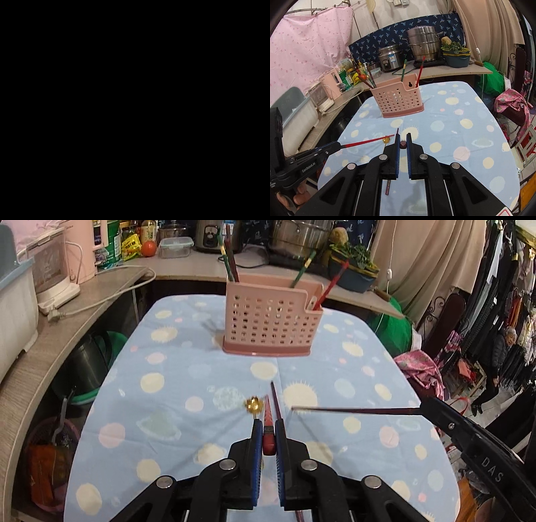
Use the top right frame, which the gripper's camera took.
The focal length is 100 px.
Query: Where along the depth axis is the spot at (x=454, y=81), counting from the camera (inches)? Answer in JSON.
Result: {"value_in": 22.0}
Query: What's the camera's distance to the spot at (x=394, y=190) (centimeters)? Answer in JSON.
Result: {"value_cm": 20.3}
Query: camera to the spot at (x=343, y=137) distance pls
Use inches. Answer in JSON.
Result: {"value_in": 16.9}
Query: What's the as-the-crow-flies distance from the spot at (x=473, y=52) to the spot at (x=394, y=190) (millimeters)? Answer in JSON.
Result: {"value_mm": 1293}
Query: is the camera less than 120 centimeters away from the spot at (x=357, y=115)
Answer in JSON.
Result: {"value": true}
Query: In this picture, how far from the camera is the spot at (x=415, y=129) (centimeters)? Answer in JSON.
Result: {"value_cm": 35.0}
